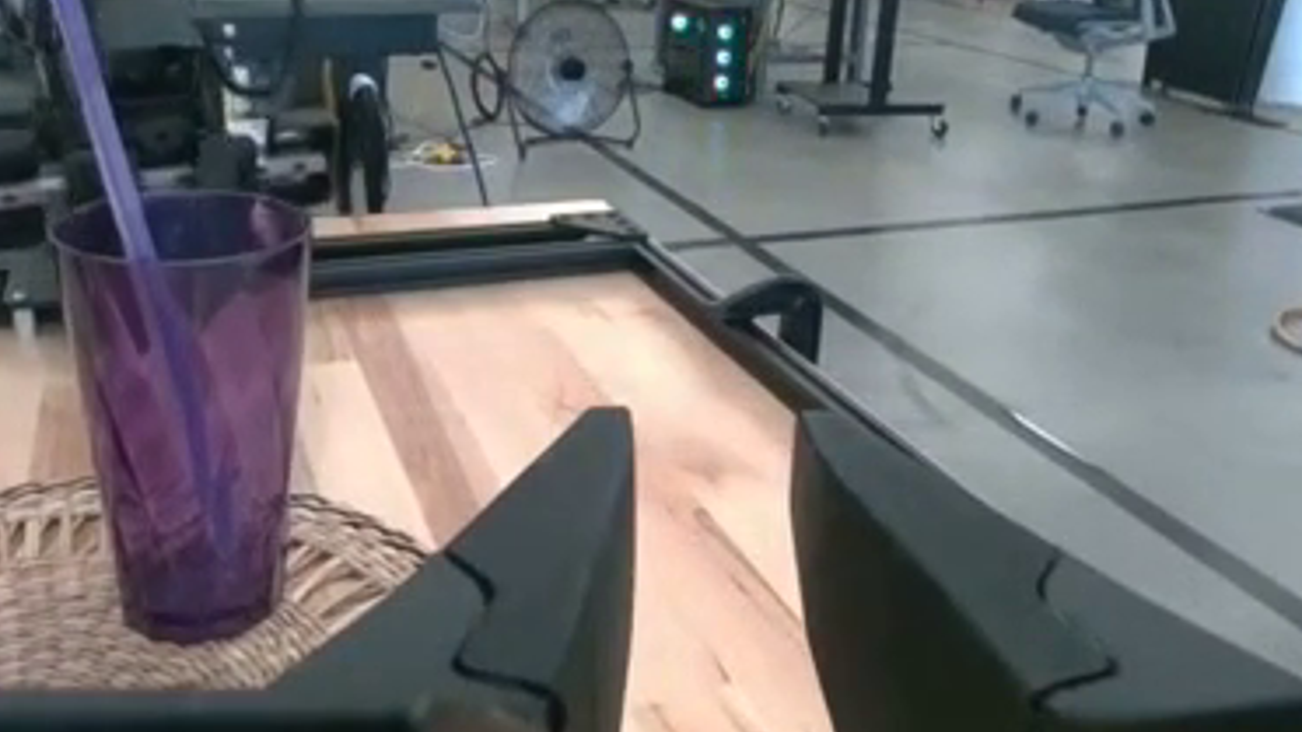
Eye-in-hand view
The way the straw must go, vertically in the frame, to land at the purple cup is down.
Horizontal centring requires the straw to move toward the right.
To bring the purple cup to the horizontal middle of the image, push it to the right.
